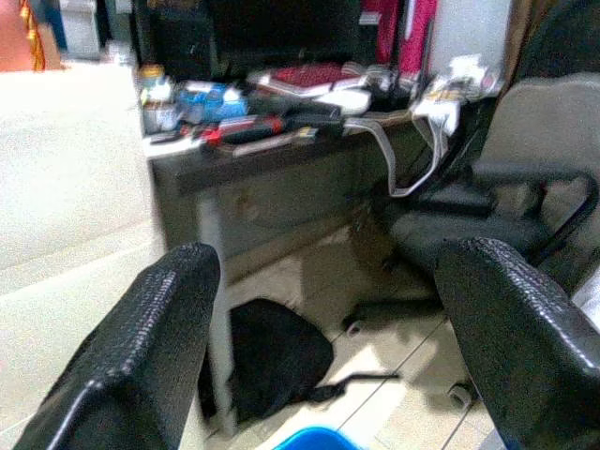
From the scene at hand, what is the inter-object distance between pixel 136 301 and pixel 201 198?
52.0 cm

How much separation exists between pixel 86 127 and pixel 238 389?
0.591m

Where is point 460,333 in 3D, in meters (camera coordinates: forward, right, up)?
(0.090, 0.037, -0.026)

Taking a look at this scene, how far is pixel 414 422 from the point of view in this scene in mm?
889

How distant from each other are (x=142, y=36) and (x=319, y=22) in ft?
1.543

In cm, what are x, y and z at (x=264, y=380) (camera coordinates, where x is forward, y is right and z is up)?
(83.9, -8.4, -34.2)

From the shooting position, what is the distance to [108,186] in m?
0.440

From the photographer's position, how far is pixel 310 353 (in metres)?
0.926

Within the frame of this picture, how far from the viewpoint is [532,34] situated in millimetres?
942

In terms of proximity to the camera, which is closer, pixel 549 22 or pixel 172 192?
pixel 172 192

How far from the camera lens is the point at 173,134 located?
0.564 meters

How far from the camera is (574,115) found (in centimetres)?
80.8

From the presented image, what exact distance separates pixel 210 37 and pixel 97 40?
0.221m

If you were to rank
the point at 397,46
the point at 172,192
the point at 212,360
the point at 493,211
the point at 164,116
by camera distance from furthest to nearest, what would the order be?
the point at 397,46, the point at 493,211, the point at 212,360, the point at 164,116, the point at 172,192

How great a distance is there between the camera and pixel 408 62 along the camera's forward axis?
3.968 feet

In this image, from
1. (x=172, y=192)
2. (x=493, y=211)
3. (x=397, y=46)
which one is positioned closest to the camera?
(x=172, y=192)

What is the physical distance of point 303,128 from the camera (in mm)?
628

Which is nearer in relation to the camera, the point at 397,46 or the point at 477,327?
the point at 477,327

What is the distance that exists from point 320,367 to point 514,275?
0.923 m

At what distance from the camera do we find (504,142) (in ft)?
3.096

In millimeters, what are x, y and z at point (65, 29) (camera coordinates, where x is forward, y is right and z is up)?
(706, -441, 361)

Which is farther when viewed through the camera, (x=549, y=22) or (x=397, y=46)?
(x=397, y=46)

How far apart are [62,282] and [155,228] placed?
12.3cm
